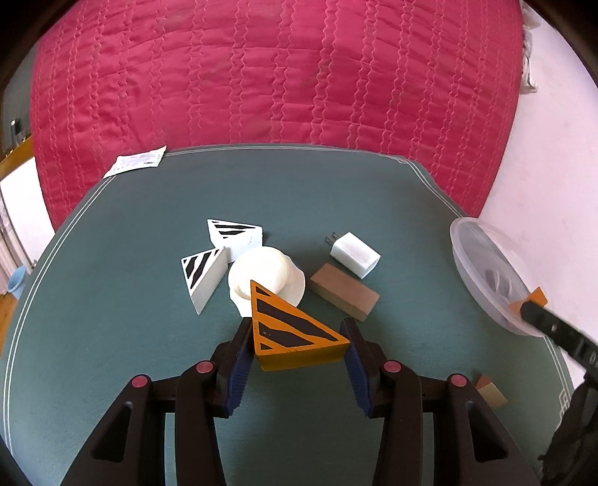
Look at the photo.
Query: Could you check if the green table near column 112, row 318 is closer to the camera than 9 centimeters?
Result: no
Query: Say which is more distant from the camera: the paper slip near column 136, row 165 or the long wooden block near column 344, row 292.
Result: the paper slip
Query: Estimate the distance that separates the green table near column 112, row 318 and the long wooden block near column 344, row 292.
Result: 22 centimeters
Query: What is the Euclidean distance between the white charger plug near column 355, row 254 and the paper slip near column 136, row 165?
Result: 49 centimeters
Query: Say how far the red quilt near column 280, row 75 is from the white round dish near column 267, row 279.
Result: 49 centimeters
